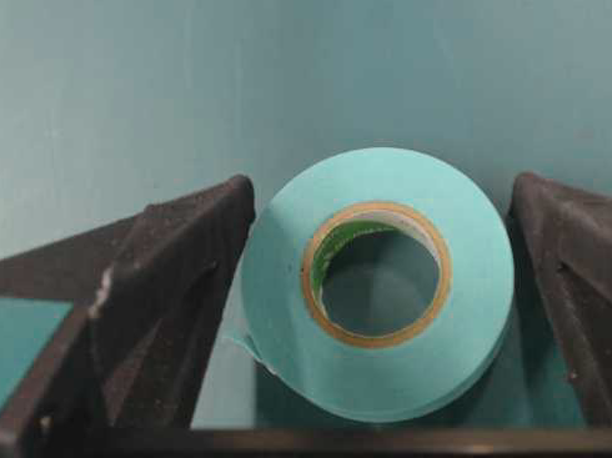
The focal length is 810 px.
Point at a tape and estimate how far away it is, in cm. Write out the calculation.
Position in the image: (396, 376)
Endpoints: (318, 404), (440, 161)
Span in pixels = √((440 - 318)² + (404 - 161)²) = 272 px
True span ≈ 5.2 cm
Distance from the camera = focal length · true span / span in pixels = 810 · 5.2 / 272 = 15.5 cm
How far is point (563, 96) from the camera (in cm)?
17.8
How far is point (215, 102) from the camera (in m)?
0.190
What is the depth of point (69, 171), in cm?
18.9
